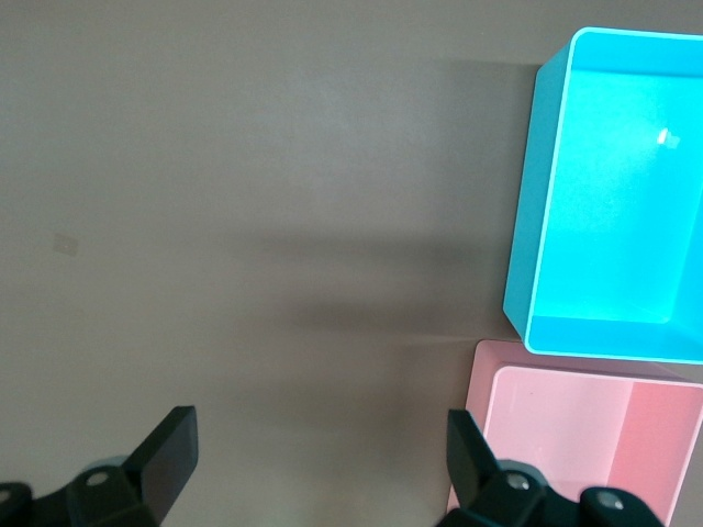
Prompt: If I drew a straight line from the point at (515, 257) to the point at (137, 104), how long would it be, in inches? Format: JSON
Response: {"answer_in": 19.0}

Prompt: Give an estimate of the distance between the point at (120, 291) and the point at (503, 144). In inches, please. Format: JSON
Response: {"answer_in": 20.1}

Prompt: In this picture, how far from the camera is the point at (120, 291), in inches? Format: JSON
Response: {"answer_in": 21.4}

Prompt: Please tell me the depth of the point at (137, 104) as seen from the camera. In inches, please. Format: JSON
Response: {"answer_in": 19.4}

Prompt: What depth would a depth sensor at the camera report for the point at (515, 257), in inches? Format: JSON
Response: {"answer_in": 20.1}

